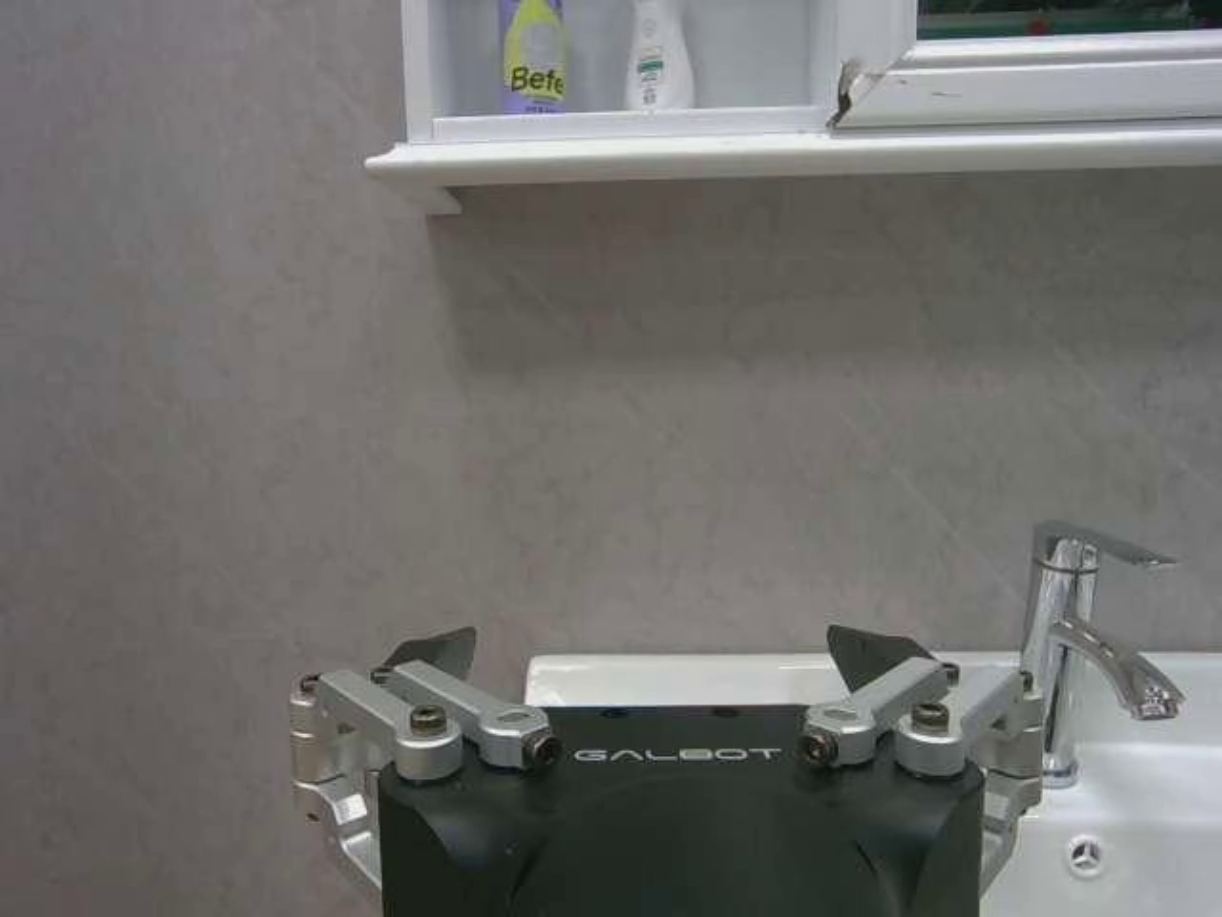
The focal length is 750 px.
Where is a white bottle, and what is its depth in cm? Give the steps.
Position in the image: (659, 67)
Edge pixels: (632, 55), (688, 55)
Span in pixels = 688 - 632 = 56 px
Real span ≈ 3.7 cm
Depth = focal length × real span / span in pixels = 750 × 3.7 / 56 = 49.6 cm
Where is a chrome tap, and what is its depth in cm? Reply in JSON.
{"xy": [1062, 639], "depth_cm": 51.2}
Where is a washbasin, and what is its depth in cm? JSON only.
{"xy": [1127, 841], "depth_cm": 50.2}
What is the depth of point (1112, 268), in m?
0.571
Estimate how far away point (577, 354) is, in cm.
59.7
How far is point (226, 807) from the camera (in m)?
0.669
